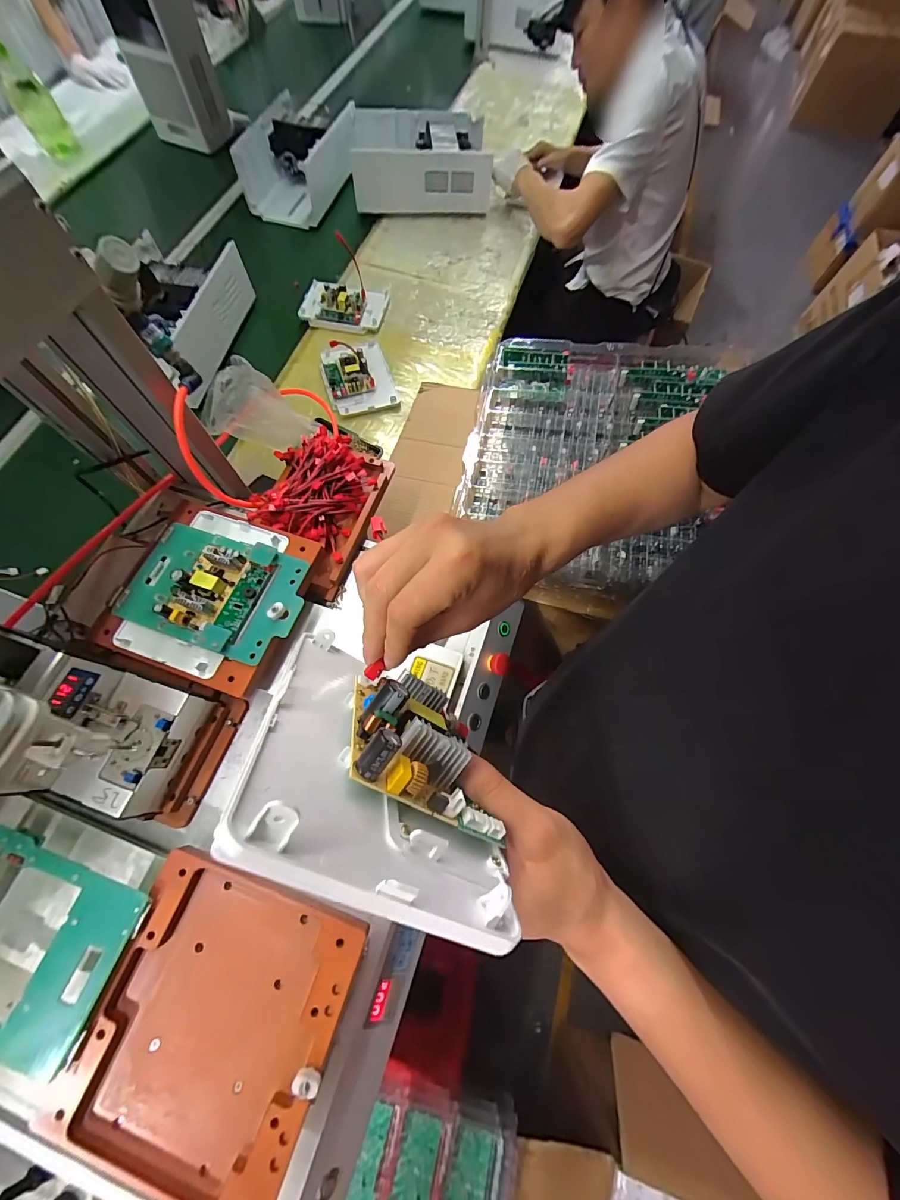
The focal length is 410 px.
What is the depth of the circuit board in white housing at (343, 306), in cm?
94.4
